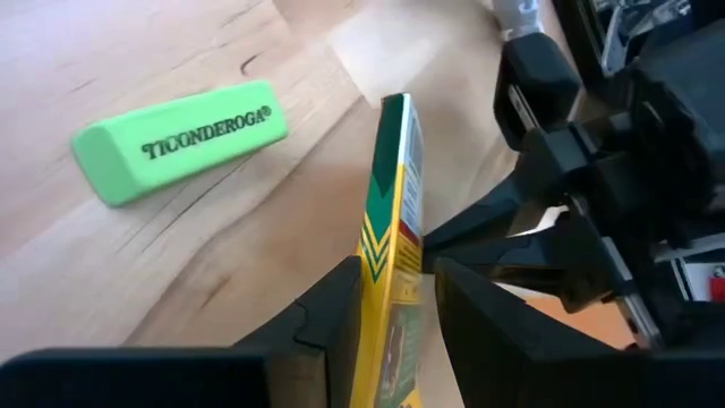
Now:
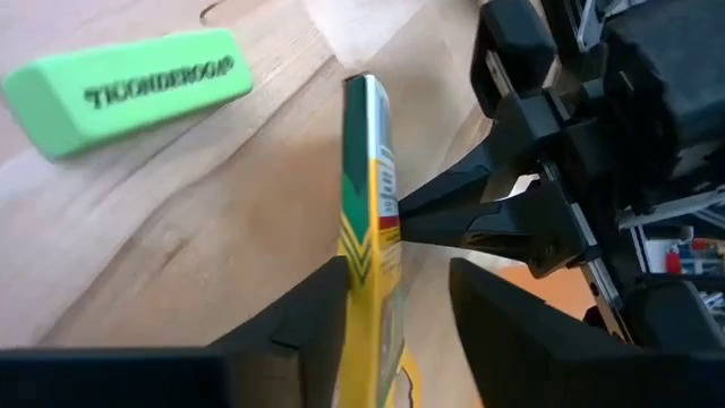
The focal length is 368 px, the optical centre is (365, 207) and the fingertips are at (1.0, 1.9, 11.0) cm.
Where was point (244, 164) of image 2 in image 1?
[279, 203]
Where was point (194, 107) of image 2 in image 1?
[235, 153]
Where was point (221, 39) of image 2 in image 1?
[259, 89]
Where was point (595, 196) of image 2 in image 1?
[627, 230]
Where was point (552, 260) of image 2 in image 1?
[585, 294]
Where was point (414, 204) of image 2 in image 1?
[440, 238]
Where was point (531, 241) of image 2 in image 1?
[563, 276]
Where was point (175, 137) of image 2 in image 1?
[217, 181]
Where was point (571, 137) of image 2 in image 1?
[600, 171]
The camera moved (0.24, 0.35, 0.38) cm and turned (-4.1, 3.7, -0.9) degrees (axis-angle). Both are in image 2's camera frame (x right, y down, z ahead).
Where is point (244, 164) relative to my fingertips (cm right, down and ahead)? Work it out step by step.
In image 1: (279, 203)
Lens distortion: small
Corrected for the turn = (279, 203) rotated by (4.1, -3.7, 0.9) degrees = (253, 175)
Disparity in y = 175 - 164 = 11 px
Pixels from centre = 175 - 207 = -32 px
Depth = (focal length * move down - pixels from centre * move ahead) / disparity = (368 * 0.35 - (-32) * 0.38) / 11 = (128.8 - (-12.16)) / 11 = 140.96 / 11 = 12.8 cm
Right of the camera = (x - centre x) * depth / focal length = (244 - 365) * 12.8 / 368 = -4.2 cm
Down from the camera = (y - centre y) * depth / focal length = (164 - 207) * 12.8 / 368 = -1.5 cm
Offset = (right, down, depth) - fingertips = (-4.2, -1.5, 12.8) - (1.0, 1.9, 11.0) = (-5.2, -3.4, 1.8) cm
Between the fingers? no
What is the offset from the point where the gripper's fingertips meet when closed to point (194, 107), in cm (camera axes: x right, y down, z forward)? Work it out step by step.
In image 1: (235, 153)
Lens distortion: small
Corrected for the turn = (235, 153) rotated by (4.1, -3.7, 0.9) degrees = (207, 122)
Disparity in y = 122 - 107 = 15 px
Pixels from centre = 122 - 207 = -85 px
Depth = (focal length * move down - pixels from centre * move ahead) / disparity = (368 * 0.35 - (-85) * 0.38) / 15 = (128.8 - (-32.3)) / 15 = 161.1 / 15 = 10.7 cm
Right of the camera = (x - centre x) * depth / focal length = (194 - 365) * 10.7 / 368 = -5.0 cm
Down from the camera = (y - centre y) * depth / focal length = (107 - 207) * 10.7 / 368 = -2.9 cm
Offset = (right, down, depth) - fingertips = (-5.0, -2.9, 10.7) - (1.0, 1.9, 11.0) = (-6.0, -4.8, -0.3) cm
Between the fingers? no
